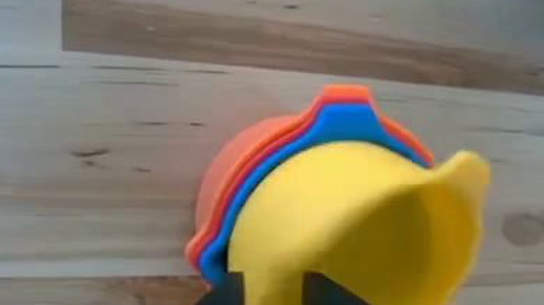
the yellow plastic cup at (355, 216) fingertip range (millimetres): 26
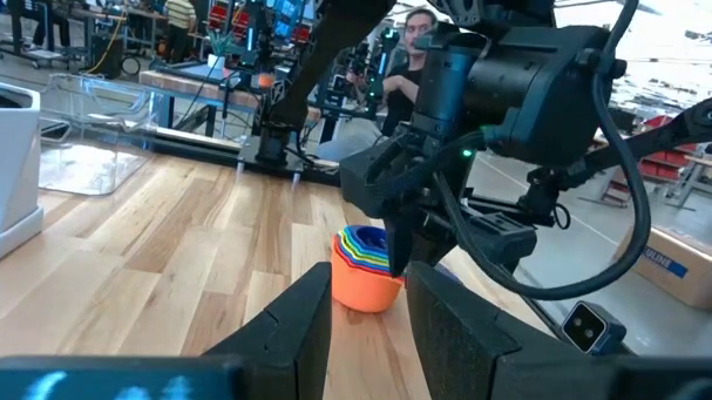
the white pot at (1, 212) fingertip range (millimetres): 381
